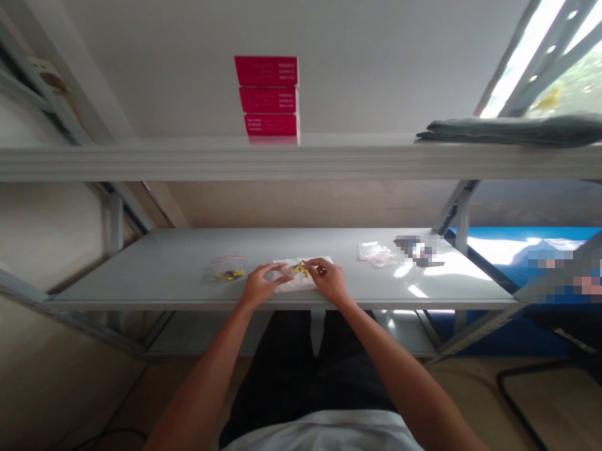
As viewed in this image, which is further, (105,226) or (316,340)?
(105,226)

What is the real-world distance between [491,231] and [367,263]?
548 mm

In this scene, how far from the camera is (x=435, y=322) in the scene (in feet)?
2.67

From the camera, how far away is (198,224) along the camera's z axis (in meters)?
1.09

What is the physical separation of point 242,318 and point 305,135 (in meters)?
0.81

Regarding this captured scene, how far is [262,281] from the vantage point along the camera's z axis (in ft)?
1.48

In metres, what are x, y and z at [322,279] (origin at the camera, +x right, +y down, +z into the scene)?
(0.050, 0.160, 0.446)

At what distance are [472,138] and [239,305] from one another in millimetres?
522

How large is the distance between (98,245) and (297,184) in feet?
2.57

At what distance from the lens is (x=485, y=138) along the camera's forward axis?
8.81 inches

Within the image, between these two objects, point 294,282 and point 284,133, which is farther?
point 294,282

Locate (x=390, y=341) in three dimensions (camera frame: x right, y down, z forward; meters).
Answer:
(0.151, 0.261, 0.329)

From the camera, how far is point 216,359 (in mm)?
347

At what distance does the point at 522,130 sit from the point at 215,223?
113.9 cm

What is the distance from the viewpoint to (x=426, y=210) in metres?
1.04

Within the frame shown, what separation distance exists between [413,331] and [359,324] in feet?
2.57

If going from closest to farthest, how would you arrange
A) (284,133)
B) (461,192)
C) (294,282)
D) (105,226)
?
(284,133) < (294,282) < (461,192) < (105,226)

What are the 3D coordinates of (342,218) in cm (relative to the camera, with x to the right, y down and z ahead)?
(23.0, -5.0, 109.0)

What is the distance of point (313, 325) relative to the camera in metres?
0.59

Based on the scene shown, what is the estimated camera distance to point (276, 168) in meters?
0.87

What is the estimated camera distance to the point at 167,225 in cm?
97.6

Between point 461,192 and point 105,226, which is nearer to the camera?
point 461,192

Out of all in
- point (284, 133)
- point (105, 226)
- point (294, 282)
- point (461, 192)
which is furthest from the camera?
point (105, 226)
